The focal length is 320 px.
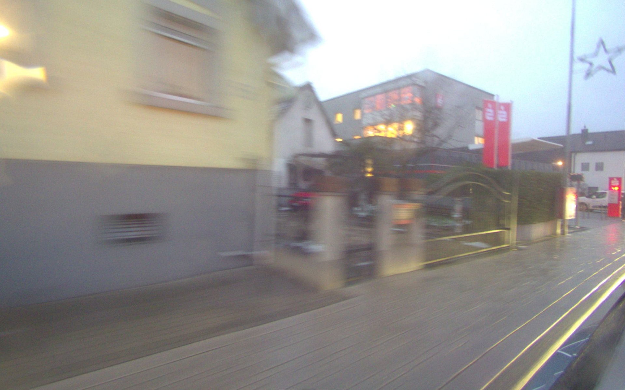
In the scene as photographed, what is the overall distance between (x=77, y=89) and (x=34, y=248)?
1.77m

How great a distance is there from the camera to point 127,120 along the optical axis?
4.10 m

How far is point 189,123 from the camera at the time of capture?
15.4 ft

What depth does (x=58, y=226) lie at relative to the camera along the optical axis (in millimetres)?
3599

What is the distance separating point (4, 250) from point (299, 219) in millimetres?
3430

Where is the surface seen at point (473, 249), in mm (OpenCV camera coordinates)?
(3943, 1347, 7733)

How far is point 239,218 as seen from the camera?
5.20m

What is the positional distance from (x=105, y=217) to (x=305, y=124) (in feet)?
50.7

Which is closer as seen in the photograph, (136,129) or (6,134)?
(6,134)

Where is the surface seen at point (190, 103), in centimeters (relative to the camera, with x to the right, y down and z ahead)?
(-167, -120, 460)

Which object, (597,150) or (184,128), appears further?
(597,150)

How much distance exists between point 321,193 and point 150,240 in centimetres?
241

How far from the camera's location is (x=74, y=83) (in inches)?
147

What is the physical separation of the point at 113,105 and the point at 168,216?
59.0 inches

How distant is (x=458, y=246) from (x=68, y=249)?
781cm

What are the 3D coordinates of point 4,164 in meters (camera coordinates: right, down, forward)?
(-3.10, -0.27, 3.30)

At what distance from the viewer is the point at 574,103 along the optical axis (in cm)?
1137

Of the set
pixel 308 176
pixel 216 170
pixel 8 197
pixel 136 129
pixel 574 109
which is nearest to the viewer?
pixel 8 197

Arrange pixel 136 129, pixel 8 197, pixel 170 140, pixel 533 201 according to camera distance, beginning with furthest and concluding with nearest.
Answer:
pixel 533 201
pixel 170 140
pixel 136 129
pixel 8 197

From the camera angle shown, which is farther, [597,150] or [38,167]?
[597,150]

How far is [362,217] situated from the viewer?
498cm

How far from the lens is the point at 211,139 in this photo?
16.1 feet

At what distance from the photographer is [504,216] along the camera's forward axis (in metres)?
8.64
